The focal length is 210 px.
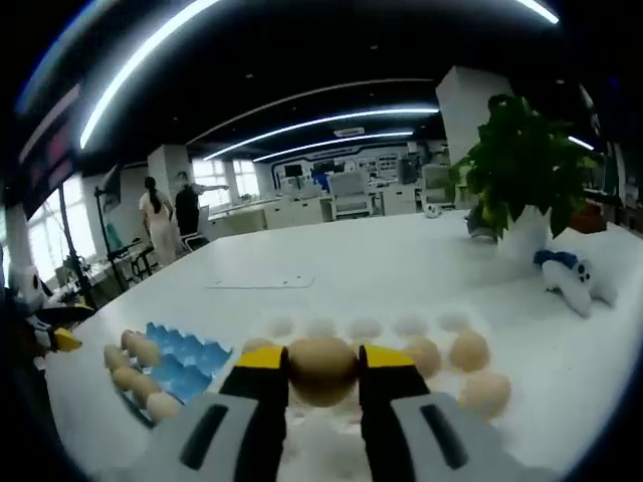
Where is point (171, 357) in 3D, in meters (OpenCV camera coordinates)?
(-0.196, 0.141, 0.190)

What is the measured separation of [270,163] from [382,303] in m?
6.546

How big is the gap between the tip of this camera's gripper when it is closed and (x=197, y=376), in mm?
187

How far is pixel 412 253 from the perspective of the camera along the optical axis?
476 mm

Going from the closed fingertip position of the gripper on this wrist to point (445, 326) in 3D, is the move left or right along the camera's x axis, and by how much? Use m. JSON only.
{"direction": "right", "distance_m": 0.121}

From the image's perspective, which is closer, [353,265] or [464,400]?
[464,400]

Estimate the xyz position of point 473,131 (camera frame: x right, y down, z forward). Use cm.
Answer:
(193.0, -151.8, 190.1)

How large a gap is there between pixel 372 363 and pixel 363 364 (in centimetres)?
1.0

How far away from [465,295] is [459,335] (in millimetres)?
153

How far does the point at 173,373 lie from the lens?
7.06 inches

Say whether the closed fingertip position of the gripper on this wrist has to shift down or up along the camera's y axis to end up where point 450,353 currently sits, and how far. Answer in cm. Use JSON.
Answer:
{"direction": "down", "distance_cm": 3.7}

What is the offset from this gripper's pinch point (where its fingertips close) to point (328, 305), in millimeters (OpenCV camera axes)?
(-5, 39, 208)

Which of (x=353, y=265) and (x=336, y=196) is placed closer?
(x=353, y=265)

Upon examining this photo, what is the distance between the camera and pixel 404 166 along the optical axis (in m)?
2.835

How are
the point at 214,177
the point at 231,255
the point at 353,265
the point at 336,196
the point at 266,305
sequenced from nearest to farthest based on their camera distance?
1. the point at 266,305
2. the point at 353,265
3. the point at 231,255
4. the point at 336,196
5. the point at 214,177

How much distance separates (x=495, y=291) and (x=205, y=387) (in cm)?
42.6

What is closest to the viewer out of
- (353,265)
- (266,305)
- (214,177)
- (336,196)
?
(266,305)

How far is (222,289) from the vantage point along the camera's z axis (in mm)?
455

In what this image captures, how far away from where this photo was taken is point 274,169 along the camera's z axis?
6.189 m

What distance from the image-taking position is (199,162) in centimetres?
465.4

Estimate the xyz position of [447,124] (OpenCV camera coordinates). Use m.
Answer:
(2.029, -2.050, 2.593)

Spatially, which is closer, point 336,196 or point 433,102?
point 336,196

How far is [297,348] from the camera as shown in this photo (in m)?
0.104

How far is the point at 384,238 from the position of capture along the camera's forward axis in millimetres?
630

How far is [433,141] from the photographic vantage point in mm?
4905

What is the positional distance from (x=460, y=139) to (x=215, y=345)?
346.5 centimetres

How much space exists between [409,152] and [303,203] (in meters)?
4.352
